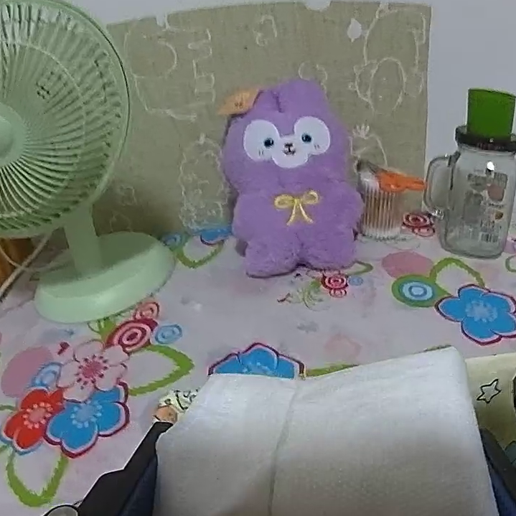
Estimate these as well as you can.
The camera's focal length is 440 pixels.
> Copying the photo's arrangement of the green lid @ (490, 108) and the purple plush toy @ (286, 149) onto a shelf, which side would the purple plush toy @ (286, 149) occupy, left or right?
Left.
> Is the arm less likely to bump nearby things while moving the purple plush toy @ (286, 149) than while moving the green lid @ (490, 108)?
No.
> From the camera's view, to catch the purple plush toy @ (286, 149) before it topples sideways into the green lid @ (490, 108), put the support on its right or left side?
Right.
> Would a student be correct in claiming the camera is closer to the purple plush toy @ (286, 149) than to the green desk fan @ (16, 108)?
No.
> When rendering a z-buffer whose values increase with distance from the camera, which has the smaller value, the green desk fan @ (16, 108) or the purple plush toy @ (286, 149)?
The green desk fan.
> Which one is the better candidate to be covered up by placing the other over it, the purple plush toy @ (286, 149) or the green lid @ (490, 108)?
The green lid.
